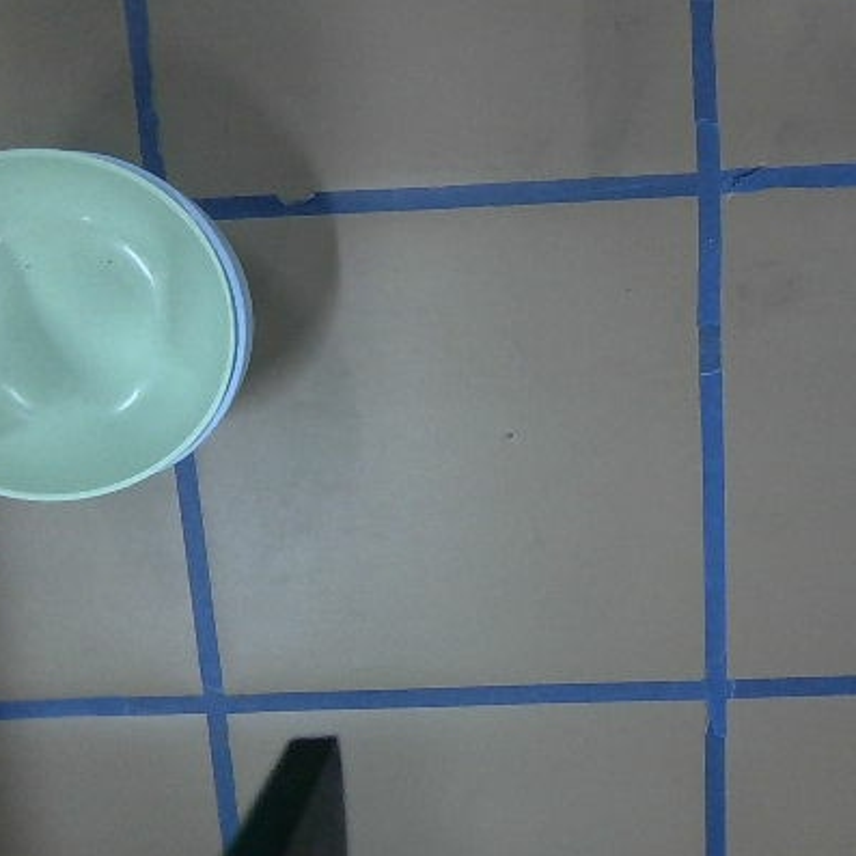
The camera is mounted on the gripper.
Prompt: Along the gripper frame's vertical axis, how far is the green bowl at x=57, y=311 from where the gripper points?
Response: 6.2 cm up

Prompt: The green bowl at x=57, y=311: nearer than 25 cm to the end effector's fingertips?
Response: Nope

